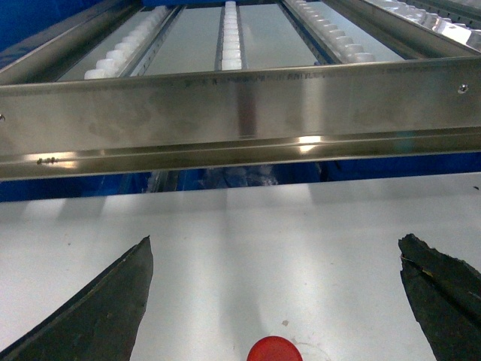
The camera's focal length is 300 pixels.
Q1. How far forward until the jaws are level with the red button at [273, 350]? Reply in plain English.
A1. Moving straight along its axis, the tool tip reaches the level of the red button at [273, 350] after 4.5 cm.

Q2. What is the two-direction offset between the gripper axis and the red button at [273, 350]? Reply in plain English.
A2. The sideways and vertical offset from the gripper's axis to the red button at [273, 350] is 0.9 cm to the right and 13.0 cm down.

